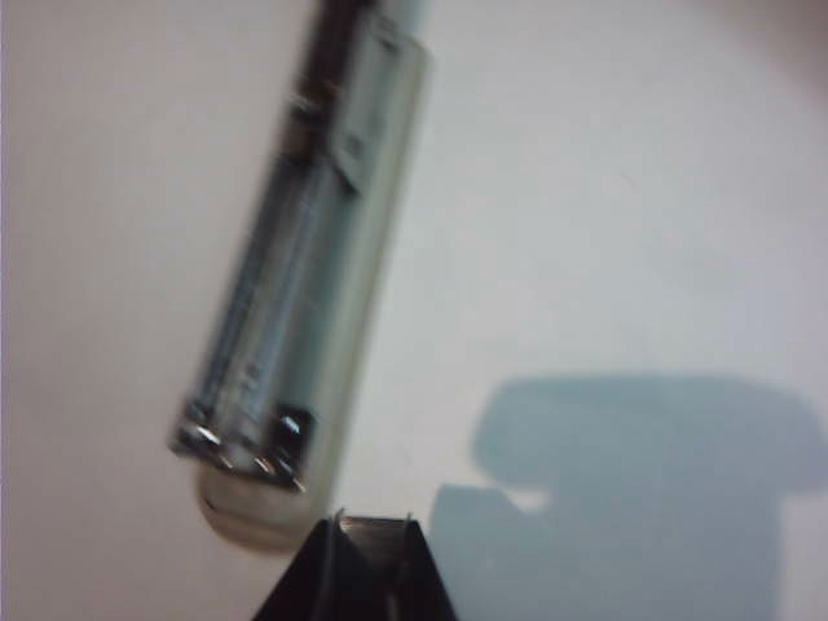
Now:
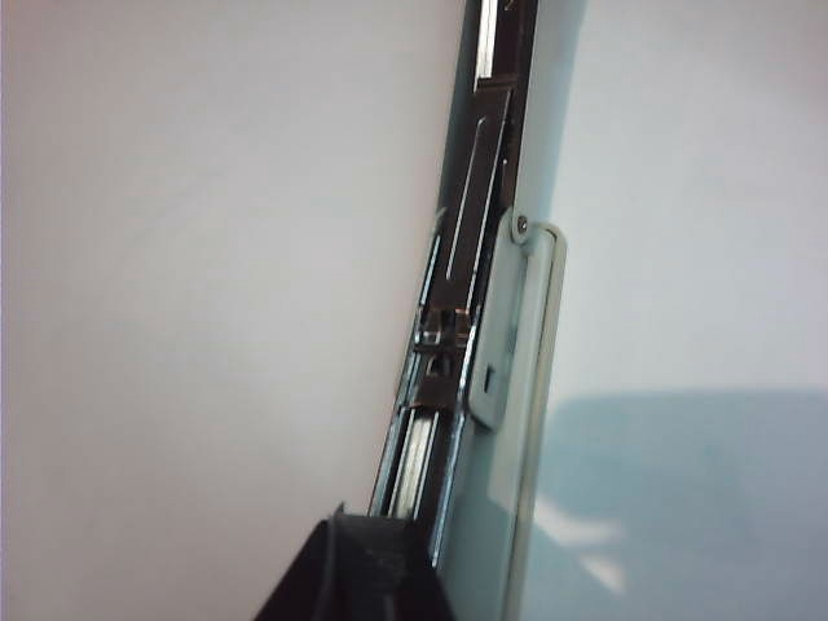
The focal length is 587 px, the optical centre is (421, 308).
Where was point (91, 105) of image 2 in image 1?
out of view
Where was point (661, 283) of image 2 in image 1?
[496, 102]
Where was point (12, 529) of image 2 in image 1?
out of view
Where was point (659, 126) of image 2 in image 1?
out of view
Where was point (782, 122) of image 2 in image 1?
out of view
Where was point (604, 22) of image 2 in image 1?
out of view
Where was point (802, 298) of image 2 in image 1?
[590, 117]
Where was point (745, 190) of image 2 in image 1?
[570, 36]
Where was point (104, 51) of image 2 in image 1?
out of view
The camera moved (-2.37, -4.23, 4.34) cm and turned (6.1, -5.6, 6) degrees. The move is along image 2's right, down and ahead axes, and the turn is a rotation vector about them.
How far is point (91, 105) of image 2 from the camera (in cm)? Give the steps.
Match in image 1: out of view, so can't triangulate
Depth ≈ 27.5 cm
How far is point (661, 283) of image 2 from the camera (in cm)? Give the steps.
Match in image 1: (496, 102)
Lens distortion: small
Corrected for the turn = (496, 102) rotated by (-6.1, 5.6, -6) degrees = (533, 158)
Disparity in x = 533 - 661 = -128 px
Pixels from centre = 533 - 421 = 112 px
Depth = (focal length × move right - pixels from centre × move ahead) / disparity = (587 × (-2.37) - 112 × 4.34) / (-128) = (-1391.19 - 486.08) / (-128) = -1877.27 / (-128) = 14.7 cm
